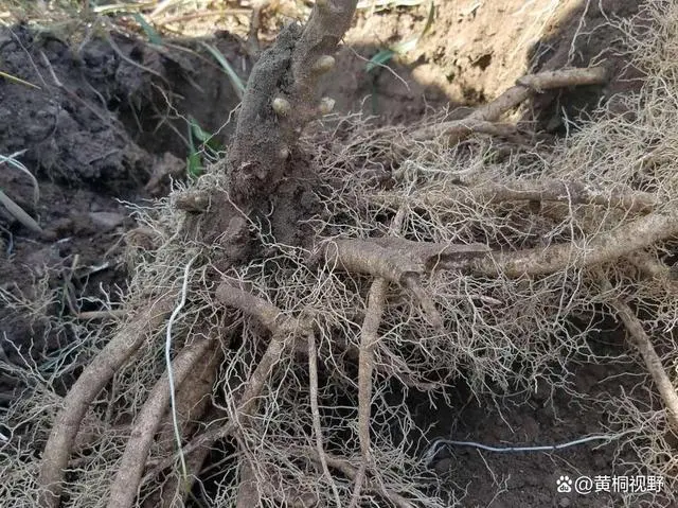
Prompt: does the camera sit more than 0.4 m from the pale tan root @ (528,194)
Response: Yes

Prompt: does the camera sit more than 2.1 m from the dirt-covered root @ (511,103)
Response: No

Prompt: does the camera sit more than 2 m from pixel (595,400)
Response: No

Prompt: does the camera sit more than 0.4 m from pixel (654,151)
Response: Yes

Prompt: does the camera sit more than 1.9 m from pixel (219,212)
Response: No

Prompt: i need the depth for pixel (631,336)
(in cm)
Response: 87.2 cm

